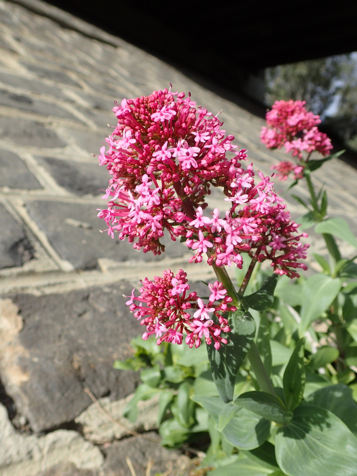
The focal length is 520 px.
How broad is the pink inflorescence seen at (174,203)? I need it in centimetres. Roughly is fine.
Answer:
7
Which is nearer to the camera, would you say: the green leaf seen at (231,353) or the flower cluster on right seen at (294,135)?
Answer:
green leaf
Which object is bigger overall: the pink inflorescence seen at (174,203) or the flower cluster at bottom seen at (175,309)?
Answer:
pink inflorescence
